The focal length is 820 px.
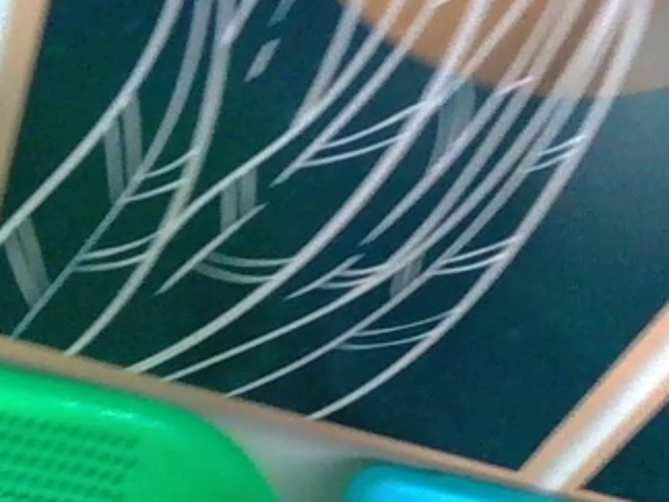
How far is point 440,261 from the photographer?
0.376m

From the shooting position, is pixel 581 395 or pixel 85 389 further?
pixel 581 395

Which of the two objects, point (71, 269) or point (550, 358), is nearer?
point (71, 269)

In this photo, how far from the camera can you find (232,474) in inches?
15.64

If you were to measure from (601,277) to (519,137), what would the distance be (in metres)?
0.090

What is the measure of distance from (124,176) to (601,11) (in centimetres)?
19.5

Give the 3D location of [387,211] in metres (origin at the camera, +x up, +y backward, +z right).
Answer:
(0.016, -0.358, 0.023)

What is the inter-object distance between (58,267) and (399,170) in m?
0.155

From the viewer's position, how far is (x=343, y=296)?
0.383m

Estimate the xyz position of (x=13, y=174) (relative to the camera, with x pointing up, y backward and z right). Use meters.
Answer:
(0.031, -0.332, -0.131)

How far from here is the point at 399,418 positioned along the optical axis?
1.421 feet

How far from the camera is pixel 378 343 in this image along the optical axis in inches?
15.81

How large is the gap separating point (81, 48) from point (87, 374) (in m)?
0.165

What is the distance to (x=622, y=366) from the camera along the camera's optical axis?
16.75 inches

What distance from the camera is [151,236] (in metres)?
0.354

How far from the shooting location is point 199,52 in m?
0.311

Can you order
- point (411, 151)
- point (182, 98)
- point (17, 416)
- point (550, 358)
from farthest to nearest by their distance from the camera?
point (550, 358) > point (17, 416) > point (411, 151) > point (182, 98)

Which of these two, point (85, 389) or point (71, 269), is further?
point (85, 389)

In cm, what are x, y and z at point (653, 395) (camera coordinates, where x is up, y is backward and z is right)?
(-7.8, -44.0, 17.2)

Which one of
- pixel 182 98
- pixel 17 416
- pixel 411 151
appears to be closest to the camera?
pixel 182 98

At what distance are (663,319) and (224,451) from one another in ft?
0.750

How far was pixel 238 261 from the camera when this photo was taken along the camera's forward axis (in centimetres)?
36.7

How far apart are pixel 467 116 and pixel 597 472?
9.84 inches
